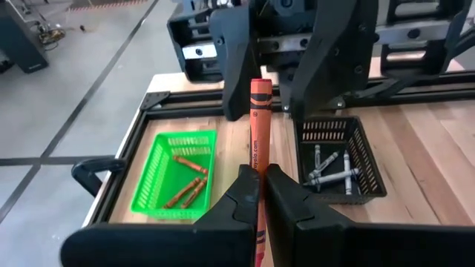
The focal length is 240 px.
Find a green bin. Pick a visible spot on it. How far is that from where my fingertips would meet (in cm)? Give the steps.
Where the fingertips would meet: pixel (261, 177), depth ≈ 11.0 cm
Green bin: pixel (179, 178), depth ≈ 43.2 cm
Forward = object depth - fingertip depth = 43.2 - 11.0 = 32.2 cm
Right of the fingertips ≈ -11.7 cm
Down from the fingertips ≈ 5.8 cm
Distance = √(forward² + right² + down²) = √(32.2² + (-11.7)² + 5.8²) = 34.7 cm
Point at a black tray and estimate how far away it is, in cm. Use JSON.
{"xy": [338, 167], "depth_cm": 40.7}
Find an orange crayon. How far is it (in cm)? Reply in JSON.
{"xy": [257, 126], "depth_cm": 9.6}
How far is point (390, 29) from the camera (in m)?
0.14
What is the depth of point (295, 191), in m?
0.08
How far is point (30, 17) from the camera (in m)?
3.36
